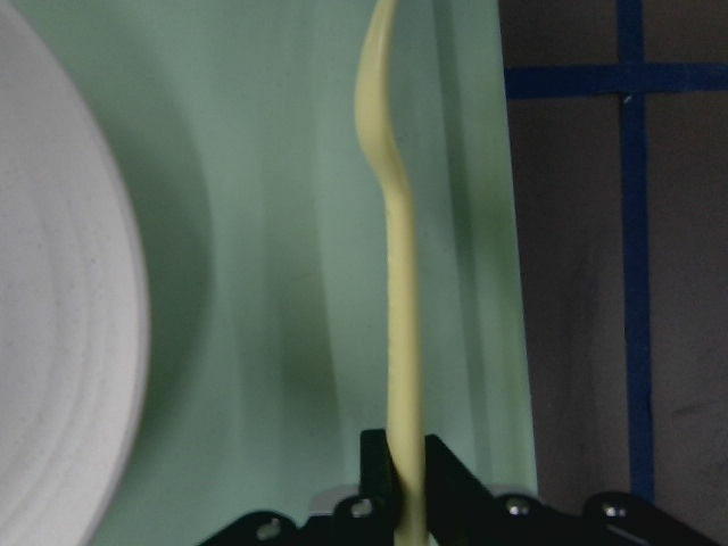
Prompt: fingertip offset to the plate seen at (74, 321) in gripper frame? [centimetres]
Response: 8.7 cm left / 4.8 cm up / 2.1 cm back.

